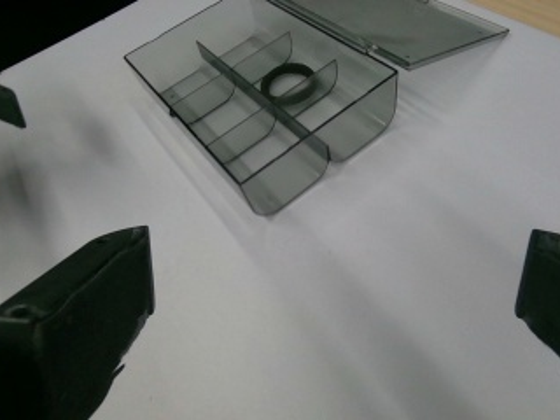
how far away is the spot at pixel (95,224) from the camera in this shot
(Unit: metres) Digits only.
0.29

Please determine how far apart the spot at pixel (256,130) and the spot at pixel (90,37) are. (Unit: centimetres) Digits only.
29

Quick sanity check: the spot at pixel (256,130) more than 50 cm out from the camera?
nope

